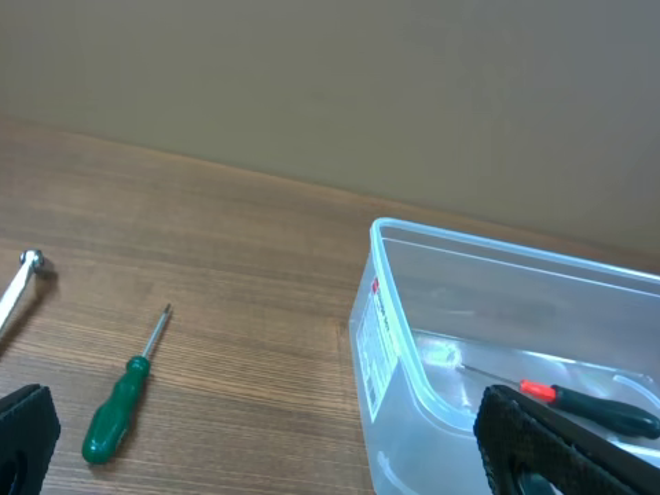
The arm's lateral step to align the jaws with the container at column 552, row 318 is 9 in to the right.
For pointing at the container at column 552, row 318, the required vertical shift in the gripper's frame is down.
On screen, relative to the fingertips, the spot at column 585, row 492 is lower.
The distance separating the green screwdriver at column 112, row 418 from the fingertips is 7 in.
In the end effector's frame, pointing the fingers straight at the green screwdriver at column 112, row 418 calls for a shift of 3 in to the left and 5 in down.
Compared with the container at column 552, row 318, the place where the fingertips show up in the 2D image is lower.
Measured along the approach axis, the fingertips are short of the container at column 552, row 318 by 10 in.
